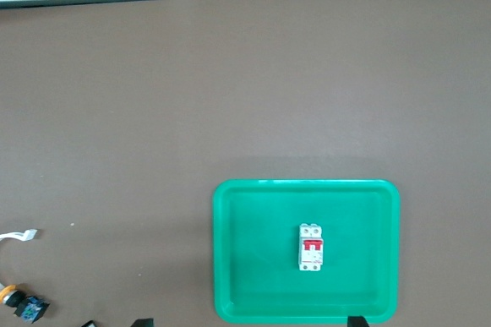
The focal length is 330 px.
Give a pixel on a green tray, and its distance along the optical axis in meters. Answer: (253,254), 0.616 m
